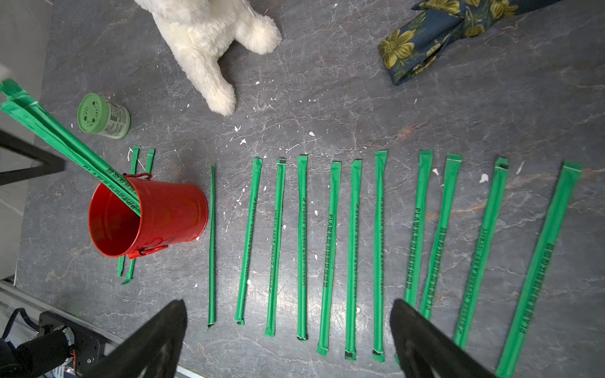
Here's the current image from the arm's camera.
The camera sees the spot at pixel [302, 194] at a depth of 30 cm.
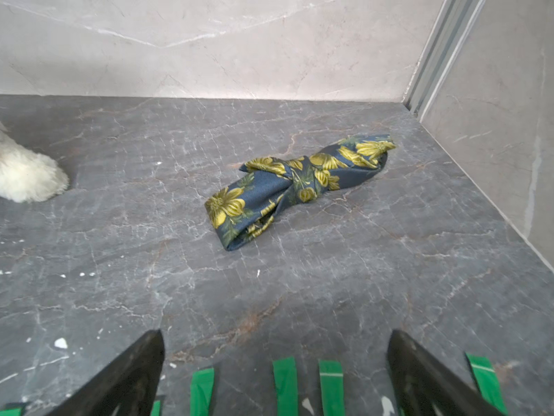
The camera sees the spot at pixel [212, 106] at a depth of 37 cm.
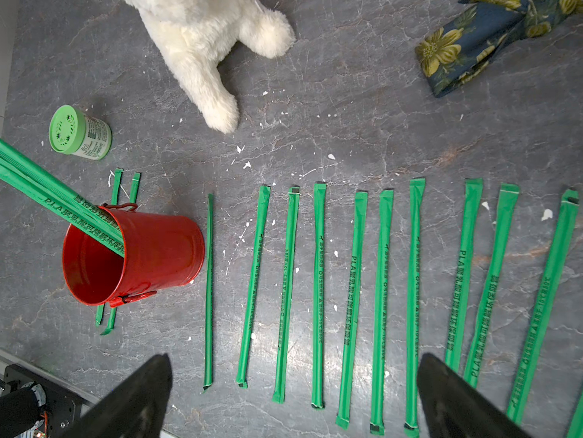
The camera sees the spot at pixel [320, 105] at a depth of 31 cm.
